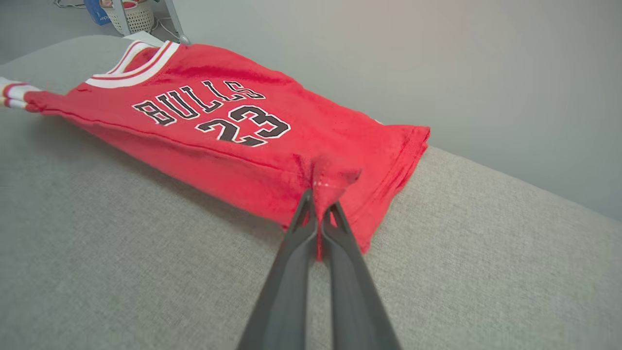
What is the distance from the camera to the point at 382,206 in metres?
0.228

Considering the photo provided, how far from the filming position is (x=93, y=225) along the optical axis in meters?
0.208

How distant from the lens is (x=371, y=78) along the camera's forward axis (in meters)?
0.467

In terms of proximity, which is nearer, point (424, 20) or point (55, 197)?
point (55, 197)

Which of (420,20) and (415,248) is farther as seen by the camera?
(420,20)

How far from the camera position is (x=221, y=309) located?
0.173 meters

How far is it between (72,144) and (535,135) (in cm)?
65.3

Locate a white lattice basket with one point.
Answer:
(129, 15)

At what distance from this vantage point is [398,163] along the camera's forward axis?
10.48 inches

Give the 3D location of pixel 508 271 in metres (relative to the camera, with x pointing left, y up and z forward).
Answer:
(-0.174, -0.084, 0.201)

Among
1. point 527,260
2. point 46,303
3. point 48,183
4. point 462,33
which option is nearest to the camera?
point 46,303

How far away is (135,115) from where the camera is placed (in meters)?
0.265

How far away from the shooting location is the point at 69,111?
0.841 feet

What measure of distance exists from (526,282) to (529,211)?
9.1 cm

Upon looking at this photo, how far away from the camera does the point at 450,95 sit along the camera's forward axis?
40.8cm

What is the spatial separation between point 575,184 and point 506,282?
354mm

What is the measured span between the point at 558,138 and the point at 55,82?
0.791 meters

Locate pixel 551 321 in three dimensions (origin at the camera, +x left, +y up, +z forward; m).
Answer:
(-0.194, -0.117, 0.178)
